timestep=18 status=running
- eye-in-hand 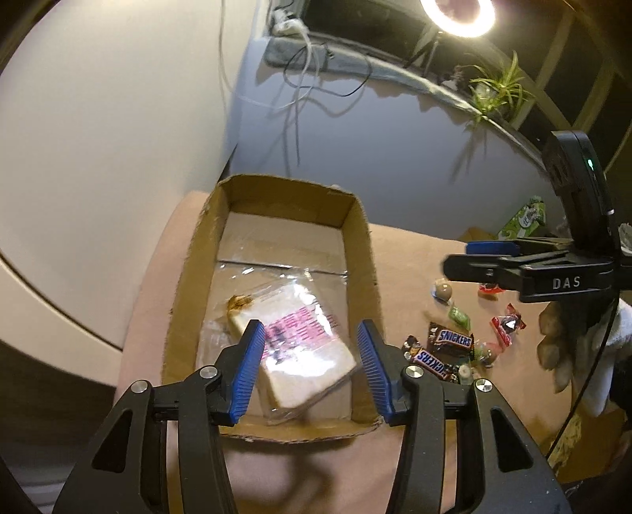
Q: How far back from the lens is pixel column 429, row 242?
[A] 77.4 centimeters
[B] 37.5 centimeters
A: [B]
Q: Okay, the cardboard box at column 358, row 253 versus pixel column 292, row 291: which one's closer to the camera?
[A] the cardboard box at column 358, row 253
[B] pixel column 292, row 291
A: [B]
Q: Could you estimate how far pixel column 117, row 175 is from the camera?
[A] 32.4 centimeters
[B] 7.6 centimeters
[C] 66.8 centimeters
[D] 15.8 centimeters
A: [D]
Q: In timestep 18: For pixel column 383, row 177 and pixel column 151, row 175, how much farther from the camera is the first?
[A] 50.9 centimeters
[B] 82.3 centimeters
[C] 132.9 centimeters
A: [A]
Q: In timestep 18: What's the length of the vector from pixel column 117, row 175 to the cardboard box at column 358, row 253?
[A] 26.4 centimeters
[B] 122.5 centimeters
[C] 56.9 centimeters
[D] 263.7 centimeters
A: [A]
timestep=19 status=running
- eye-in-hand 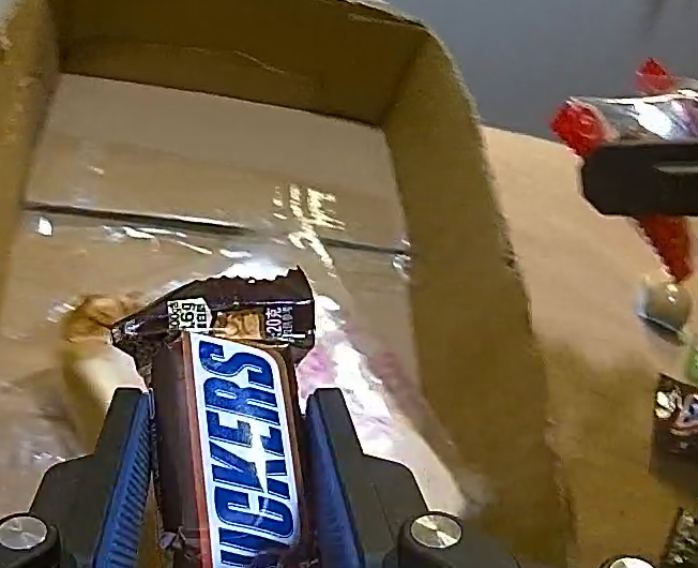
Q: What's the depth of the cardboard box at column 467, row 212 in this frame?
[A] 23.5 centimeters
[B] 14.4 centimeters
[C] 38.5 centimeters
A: [A]
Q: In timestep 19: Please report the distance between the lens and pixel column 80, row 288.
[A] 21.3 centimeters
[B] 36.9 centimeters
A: [A]
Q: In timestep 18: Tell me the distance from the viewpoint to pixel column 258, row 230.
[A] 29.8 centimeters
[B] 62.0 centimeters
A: [A]
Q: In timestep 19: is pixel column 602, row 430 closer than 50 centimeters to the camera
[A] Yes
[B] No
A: [A]
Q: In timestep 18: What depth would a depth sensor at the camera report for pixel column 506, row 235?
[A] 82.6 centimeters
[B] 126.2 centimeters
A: [A]
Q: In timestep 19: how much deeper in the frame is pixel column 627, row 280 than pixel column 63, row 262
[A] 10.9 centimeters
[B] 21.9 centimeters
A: [A]
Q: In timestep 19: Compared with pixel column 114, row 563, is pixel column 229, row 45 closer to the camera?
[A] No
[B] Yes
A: [A]
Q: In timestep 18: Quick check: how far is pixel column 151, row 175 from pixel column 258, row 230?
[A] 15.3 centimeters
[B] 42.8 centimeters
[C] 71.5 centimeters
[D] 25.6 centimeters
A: [A]
